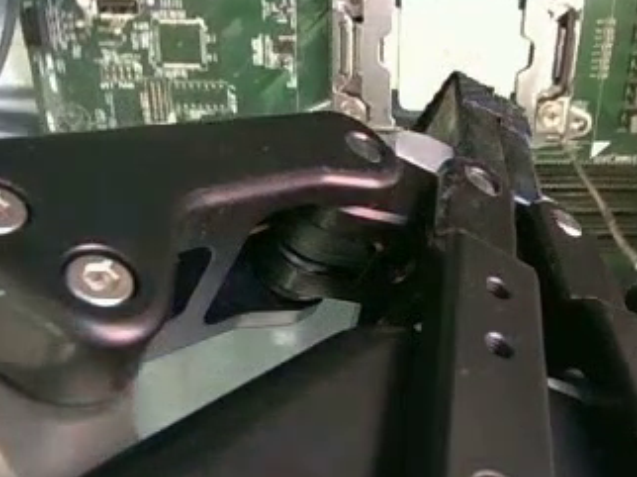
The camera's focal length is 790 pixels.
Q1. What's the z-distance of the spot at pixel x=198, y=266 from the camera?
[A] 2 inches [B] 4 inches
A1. B

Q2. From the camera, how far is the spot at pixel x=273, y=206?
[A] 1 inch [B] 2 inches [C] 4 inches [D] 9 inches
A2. C

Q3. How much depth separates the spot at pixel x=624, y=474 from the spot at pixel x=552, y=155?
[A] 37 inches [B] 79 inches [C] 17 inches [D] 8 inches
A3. D

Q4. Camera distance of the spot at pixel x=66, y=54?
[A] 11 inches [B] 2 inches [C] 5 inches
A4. A

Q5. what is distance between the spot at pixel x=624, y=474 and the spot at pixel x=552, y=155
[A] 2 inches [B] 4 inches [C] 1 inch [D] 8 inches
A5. D

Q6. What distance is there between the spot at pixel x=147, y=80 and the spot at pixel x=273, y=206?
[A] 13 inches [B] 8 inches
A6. B

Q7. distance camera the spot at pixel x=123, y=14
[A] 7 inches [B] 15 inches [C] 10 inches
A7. C

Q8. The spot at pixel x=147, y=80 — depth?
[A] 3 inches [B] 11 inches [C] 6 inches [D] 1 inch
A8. B

